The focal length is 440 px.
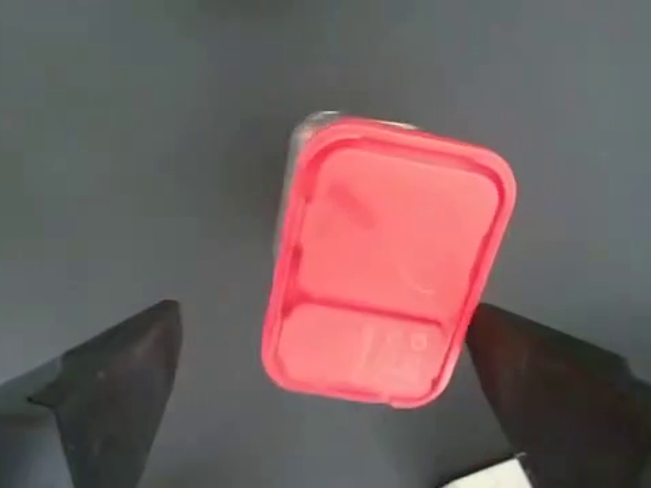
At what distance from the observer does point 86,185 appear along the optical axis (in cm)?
16.8

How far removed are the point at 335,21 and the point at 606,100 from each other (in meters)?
0.11

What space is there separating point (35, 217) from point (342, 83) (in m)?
0.14

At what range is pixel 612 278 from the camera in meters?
0.20

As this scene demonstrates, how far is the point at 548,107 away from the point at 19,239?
0.22 meters

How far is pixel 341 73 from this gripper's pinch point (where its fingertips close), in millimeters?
99

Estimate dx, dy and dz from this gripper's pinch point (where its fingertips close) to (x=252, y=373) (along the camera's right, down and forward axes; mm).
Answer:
(-35, 42, 94)

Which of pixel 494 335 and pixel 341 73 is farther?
pixel 341 73

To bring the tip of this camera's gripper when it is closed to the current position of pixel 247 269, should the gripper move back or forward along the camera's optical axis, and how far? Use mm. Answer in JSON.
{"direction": "forward", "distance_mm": 77}

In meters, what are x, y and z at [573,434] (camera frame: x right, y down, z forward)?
(0.041, 0.032, 0.077)

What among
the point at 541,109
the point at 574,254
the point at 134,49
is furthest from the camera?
the point at 574,254

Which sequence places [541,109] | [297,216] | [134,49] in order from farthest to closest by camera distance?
[541,109]
[134,49]
[297,216]

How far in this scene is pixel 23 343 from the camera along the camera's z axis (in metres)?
0.19

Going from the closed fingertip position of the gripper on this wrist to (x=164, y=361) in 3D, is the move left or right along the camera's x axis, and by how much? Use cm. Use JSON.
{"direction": "left", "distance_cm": 3.5}

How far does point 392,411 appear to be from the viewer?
0.22 meters

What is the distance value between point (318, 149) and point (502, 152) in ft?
0.38

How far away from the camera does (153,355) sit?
0.09 metres

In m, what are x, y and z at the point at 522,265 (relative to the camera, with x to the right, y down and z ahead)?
(0.085, 0.009, 0.198)

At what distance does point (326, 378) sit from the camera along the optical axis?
0.10 meters

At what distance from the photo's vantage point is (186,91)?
16.1 centimetres

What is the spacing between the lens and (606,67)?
6.84 inches

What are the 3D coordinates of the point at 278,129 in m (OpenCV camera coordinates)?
(-0.018, -0.044, 0.169)

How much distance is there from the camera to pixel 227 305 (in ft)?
0.63

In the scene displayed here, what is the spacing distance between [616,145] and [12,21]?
234 millimetres

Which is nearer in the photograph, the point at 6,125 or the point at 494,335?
the point at 494,335

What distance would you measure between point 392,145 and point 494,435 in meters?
0.19

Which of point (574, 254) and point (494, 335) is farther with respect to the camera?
point (574, 254)
